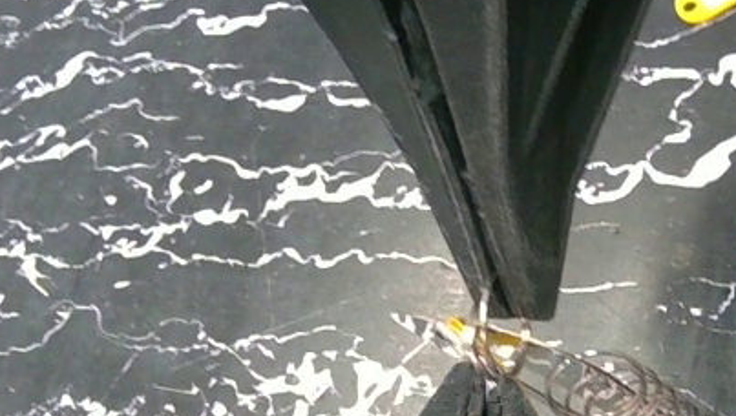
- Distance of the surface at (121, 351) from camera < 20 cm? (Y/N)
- N.
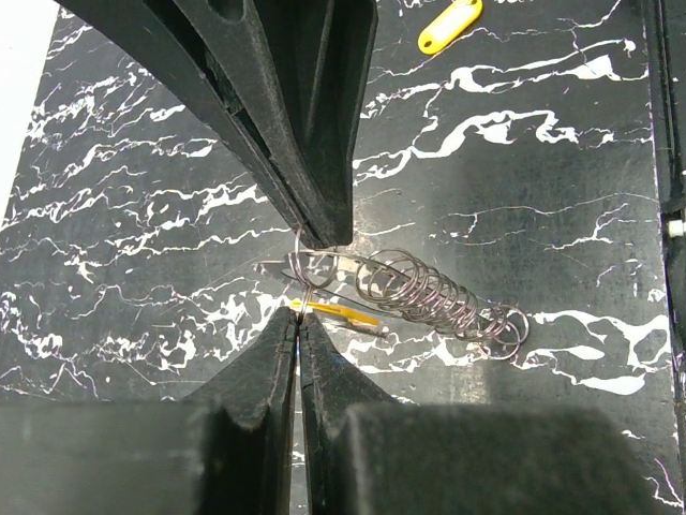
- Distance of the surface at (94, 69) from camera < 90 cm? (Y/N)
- Y.
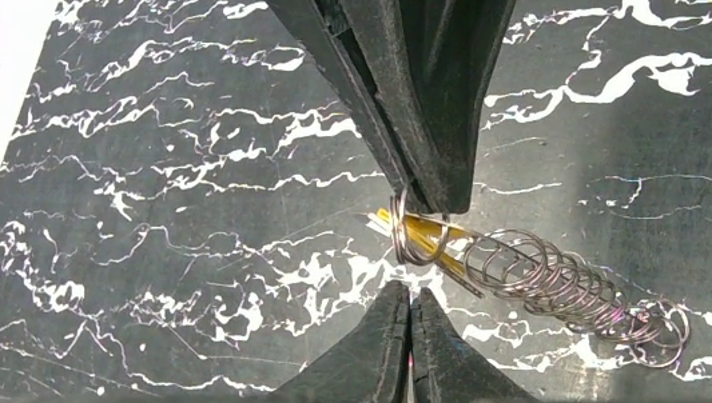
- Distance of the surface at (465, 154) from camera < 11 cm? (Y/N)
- N.
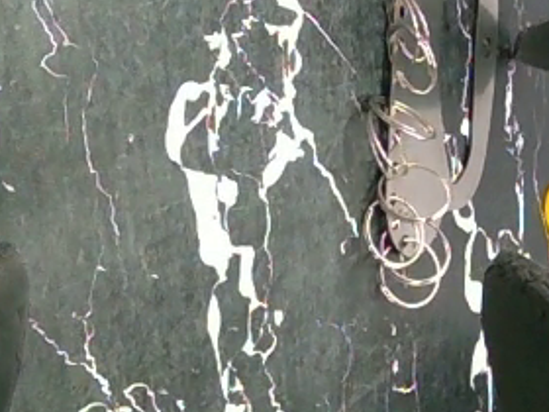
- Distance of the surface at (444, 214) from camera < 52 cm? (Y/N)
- Y.
